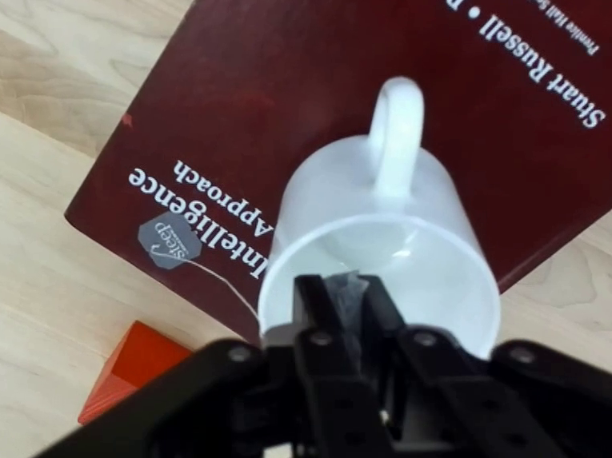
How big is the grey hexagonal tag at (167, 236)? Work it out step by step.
True size ≈ 2.7 cm
Endpoints: (157, 217), (181, 263)
Size in pixels = √((181 - 157)² + (263 - 217)²) = 52 px
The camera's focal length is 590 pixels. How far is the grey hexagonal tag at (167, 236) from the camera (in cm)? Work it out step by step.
Distance = focal length · true size / size in pixels = 590 · 2.7 / 52 = 30.6 cm
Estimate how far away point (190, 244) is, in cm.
29.4
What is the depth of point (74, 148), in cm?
32.0
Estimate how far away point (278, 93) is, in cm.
25.0
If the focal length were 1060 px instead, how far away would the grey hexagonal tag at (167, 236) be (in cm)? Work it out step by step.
Distance = focal length · true size / size in pixels = 1060 · 2.7 / 52 = 55.0 cm
